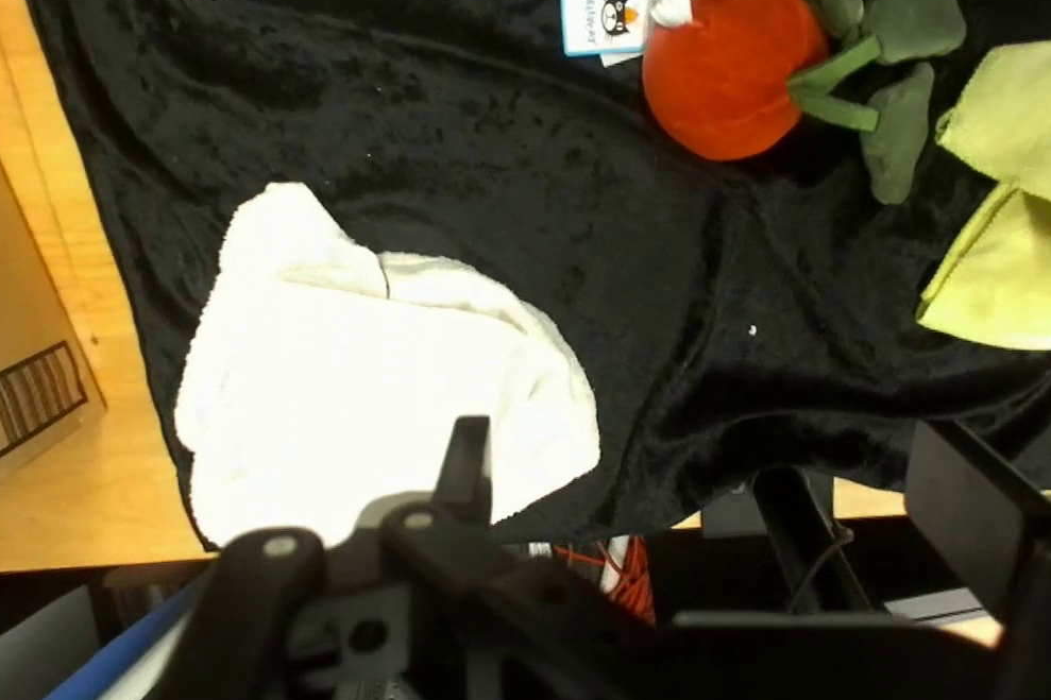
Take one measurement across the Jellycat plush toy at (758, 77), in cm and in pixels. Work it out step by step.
Physical size ≈ 13.5 cm
Opposite edges: (643, 77), (933, 77)
Size in pixels = 933 - 643 = 290 px
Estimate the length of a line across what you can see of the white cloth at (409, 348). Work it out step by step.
Physical size ≈ 20.5 cm
Opposite edges: (182, 382), (555, 327)
Size in pixels = √((555 - 182)² + (382 - 327)²) = 377 px
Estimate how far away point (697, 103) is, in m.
0.33
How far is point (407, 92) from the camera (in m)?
0.40
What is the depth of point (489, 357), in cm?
39.6
